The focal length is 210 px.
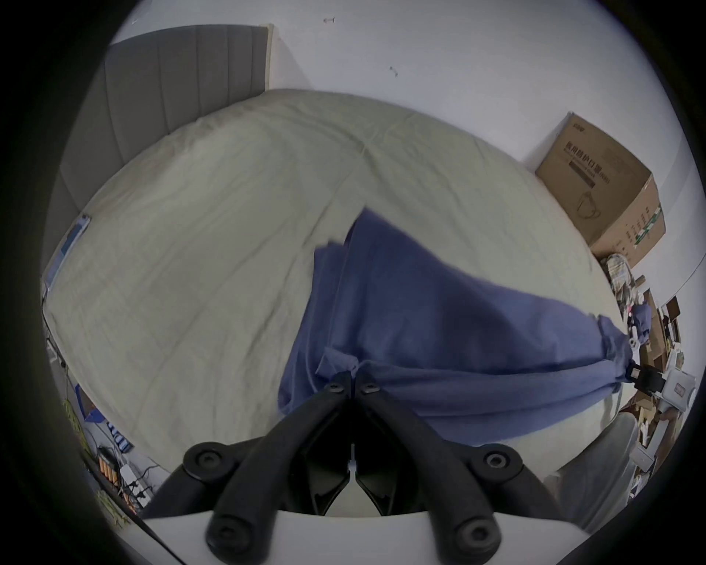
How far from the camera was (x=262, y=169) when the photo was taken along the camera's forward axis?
0.235 metres

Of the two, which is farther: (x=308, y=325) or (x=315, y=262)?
(x=315, y=262)

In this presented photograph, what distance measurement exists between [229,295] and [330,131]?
0.374 metres

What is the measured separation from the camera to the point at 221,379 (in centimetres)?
10.9

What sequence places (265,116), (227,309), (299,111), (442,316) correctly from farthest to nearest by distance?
(299,111) → (265,116) → (442,316) → (227,309)

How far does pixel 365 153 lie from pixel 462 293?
26.9 cm

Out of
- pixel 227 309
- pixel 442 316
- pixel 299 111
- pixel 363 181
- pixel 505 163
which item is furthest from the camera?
pixel 505 163

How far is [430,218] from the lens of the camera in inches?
9.38

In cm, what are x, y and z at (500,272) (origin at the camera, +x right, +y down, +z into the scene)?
(18.2, -1.3, 21.7)

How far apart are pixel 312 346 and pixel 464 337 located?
0.420 ft

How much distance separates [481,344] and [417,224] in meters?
0.144

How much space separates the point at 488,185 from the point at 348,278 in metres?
0.418

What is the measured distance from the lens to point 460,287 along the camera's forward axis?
0.606ft

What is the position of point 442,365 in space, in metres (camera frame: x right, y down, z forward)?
(0.071, 0.066, 0.148)

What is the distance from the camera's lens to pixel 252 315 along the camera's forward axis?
0.137 meters

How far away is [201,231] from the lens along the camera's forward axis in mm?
168

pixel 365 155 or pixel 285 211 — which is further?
pixel 365 155

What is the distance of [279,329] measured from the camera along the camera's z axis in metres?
0.136

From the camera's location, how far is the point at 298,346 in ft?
0.431

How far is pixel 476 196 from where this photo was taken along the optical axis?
30.9 centimetres

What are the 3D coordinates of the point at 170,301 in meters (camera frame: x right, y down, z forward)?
(-0.148, 0.015, 0.126)

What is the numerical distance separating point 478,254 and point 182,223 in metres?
0.342

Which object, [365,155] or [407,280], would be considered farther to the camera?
[365,155]
